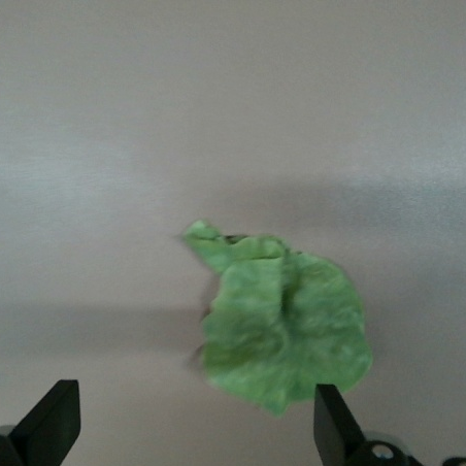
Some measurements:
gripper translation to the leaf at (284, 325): Right: 4.9cm, up: 0.8cm, forward: 8.9cm.
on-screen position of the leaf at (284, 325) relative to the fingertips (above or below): Above.
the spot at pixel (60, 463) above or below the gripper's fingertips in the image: Below.
